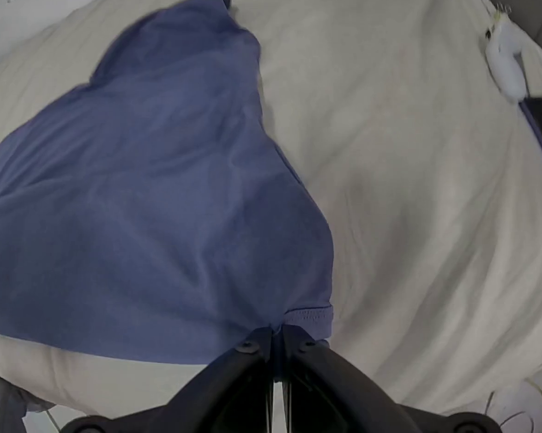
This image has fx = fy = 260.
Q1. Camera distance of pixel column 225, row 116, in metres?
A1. 0.20 m

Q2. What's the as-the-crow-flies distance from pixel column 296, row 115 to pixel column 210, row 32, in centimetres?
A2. 15 cm

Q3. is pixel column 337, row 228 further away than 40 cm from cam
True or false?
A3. false

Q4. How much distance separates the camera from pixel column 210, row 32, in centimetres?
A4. 24 cm

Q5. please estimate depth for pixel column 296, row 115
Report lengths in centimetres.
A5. 21 cm

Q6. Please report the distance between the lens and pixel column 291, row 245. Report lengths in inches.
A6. 6 in

